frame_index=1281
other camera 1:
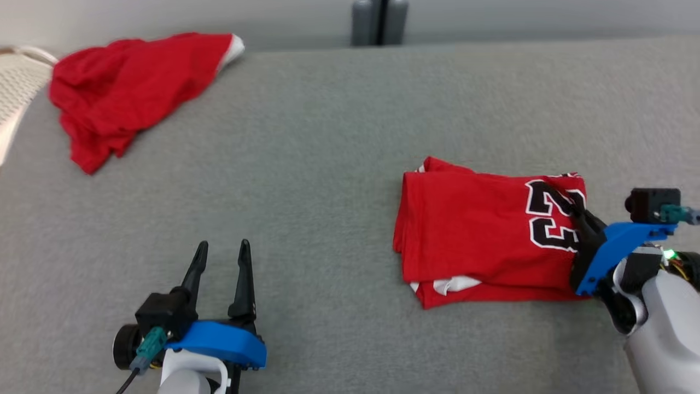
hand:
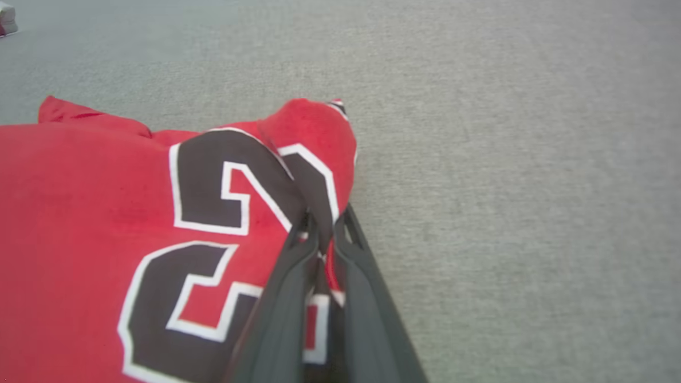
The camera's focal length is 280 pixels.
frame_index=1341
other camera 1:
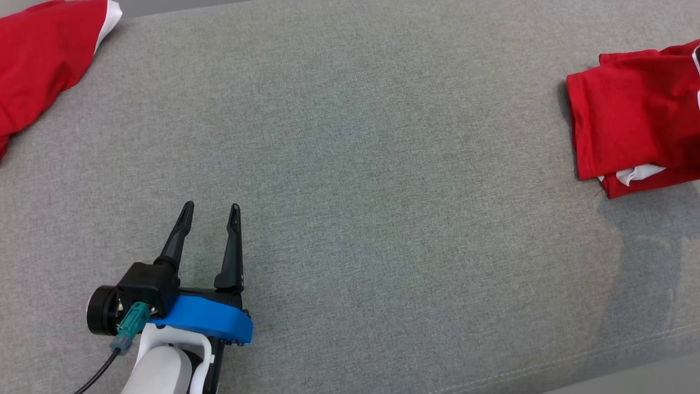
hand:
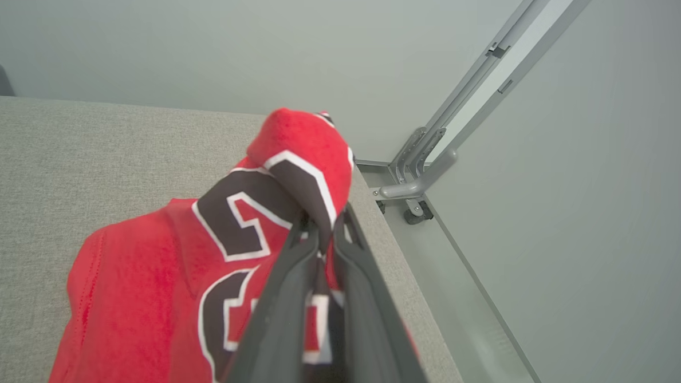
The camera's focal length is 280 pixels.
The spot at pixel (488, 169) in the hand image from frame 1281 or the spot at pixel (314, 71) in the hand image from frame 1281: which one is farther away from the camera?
The spot at pixel (314, 71) in the hand image from frame 1281
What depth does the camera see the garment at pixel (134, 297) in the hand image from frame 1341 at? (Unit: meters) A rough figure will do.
~0.15 meters
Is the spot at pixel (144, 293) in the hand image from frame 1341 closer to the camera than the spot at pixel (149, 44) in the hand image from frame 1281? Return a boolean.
True
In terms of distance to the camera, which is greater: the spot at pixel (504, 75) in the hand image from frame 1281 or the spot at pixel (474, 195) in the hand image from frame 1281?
The spot at pixel (504, 75) in the hand image from frame 1281
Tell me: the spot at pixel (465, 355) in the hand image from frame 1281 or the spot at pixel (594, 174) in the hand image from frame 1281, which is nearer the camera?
The spot at pixel (465, 355) in the hand image from frame 1281
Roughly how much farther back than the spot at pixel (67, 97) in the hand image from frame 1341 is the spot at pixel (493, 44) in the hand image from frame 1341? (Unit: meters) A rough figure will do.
~0.20 meters
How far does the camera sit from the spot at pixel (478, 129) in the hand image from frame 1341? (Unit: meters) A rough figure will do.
~0.74 meters
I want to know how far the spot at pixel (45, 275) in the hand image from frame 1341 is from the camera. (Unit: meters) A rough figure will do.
~0.18 meters
